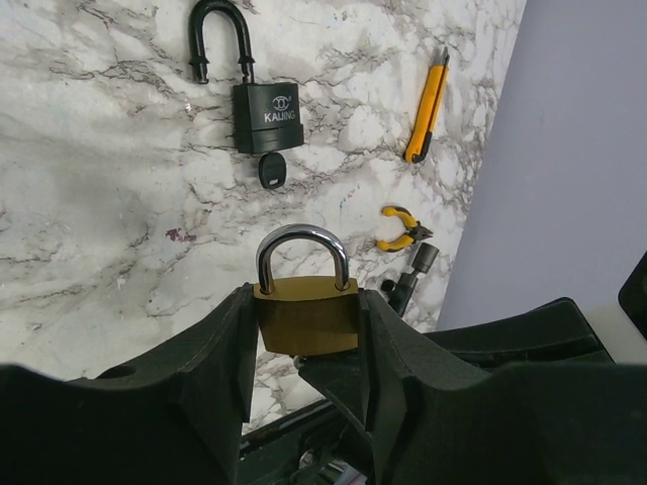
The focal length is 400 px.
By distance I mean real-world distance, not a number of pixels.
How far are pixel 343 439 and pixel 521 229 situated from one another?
1.536 ft

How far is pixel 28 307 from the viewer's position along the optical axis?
224mm

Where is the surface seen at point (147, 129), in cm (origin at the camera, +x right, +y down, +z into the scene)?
(-11.3, -7.4, 24.7)

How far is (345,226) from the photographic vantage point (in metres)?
0.443

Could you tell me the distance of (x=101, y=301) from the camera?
25.5 centimetres

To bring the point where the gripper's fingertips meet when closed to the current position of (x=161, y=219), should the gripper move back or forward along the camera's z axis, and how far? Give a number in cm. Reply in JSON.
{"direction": "forward", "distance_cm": 12.3}

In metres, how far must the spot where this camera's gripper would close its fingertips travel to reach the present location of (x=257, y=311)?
0.021

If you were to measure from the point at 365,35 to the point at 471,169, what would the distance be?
1.261 feet

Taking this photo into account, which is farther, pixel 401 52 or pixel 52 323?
pixel 401 52

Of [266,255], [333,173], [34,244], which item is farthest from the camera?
[333,173]

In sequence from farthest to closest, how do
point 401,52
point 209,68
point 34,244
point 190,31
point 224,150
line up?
point 401,52 → point 224,150 → point 209,68 → point 190,31 → point 34,244

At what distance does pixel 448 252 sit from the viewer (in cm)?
71.3

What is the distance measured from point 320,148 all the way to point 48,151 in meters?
0.224

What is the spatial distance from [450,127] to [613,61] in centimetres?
30.7

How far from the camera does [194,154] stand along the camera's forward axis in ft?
0.909

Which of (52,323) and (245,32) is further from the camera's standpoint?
(245,32)

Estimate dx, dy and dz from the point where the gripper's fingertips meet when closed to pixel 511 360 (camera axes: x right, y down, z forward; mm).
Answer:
(85, 29, 19)

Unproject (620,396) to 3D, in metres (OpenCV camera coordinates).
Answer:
(0.024, 0.012, 0.032)

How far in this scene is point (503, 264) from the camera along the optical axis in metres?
0.723

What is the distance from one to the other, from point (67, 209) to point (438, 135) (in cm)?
47.3

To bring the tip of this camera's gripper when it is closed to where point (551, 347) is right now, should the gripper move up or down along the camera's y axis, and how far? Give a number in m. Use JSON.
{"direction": "down", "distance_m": 0.023}

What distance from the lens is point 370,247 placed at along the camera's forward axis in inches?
19.58

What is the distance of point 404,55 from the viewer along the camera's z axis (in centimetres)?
44.1

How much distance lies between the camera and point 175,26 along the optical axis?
0.243 metres

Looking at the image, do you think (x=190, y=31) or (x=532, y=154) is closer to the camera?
(x=190, y=31)

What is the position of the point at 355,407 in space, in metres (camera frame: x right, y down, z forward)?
(0.012, 0.067, 0.166)

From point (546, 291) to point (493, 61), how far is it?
0.397m
